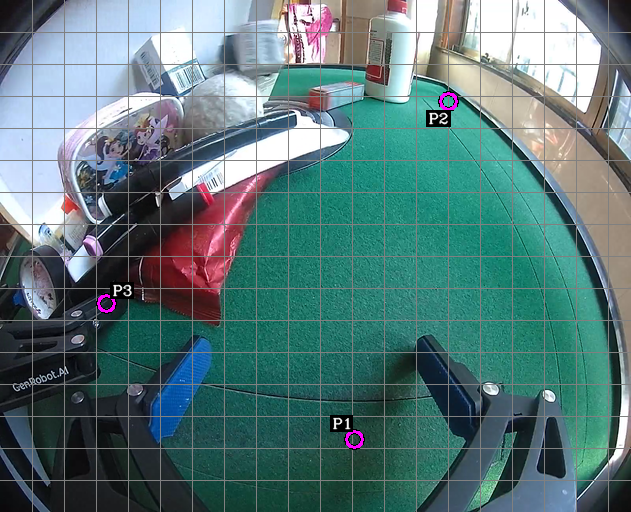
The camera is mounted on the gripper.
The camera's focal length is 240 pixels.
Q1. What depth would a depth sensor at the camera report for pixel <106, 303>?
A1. It's 4.0 in away.

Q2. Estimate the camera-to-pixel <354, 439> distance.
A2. I'd estimate 3.4 in.

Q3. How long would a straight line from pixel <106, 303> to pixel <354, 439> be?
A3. ~5.9 in

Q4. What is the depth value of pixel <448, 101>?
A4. Its depth is about 13.8 in.

